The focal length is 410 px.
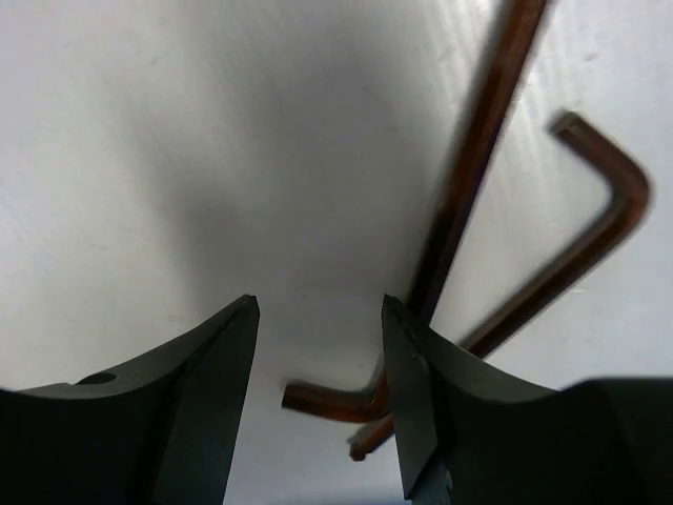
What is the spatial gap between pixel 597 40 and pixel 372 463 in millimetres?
187

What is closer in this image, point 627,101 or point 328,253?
point 627,101

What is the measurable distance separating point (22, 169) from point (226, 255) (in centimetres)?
7.8

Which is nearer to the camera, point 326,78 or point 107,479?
point 107,479

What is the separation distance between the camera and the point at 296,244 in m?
0.14

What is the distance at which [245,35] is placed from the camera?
11.5 cm

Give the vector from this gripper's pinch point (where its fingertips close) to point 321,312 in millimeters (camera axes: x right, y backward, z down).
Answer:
(0, -8, 4)

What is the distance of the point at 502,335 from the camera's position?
15.0 centimetres

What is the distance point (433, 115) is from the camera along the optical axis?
119mm

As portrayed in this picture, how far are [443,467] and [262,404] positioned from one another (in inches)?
5.27

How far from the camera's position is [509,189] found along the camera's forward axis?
0.13m

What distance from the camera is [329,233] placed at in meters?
0.14

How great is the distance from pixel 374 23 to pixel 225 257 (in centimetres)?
9.1

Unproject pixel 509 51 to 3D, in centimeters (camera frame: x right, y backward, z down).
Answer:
(4.5, -10.7, -5.4)

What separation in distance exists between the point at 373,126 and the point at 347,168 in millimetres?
15

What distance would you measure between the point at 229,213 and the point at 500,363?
11.6cm

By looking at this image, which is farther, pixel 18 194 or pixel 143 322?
pixel 143 322

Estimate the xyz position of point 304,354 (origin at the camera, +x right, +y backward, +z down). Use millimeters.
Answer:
(-13, -169, 39)

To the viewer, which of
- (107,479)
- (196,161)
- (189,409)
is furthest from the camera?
(196,161)

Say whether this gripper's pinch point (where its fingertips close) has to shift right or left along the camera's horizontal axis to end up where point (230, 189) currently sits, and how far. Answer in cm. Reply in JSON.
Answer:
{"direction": "left", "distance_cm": 2.9}

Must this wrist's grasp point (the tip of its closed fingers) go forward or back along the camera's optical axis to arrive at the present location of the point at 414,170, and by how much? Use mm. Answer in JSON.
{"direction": "back", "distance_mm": 22}

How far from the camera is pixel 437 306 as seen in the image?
150mm

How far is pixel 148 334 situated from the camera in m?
0.17

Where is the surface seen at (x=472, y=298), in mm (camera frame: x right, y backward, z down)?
(48, -146, 14)

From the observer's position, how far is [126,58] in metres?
0.12

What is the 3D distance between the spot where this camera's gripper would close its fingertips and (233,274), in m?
0.03

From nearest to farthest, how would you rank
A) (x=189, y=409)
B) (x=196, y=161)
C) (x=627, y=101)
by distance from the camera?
(x=189, y=409) < (x=627, y=101) < (x=196, y=161)
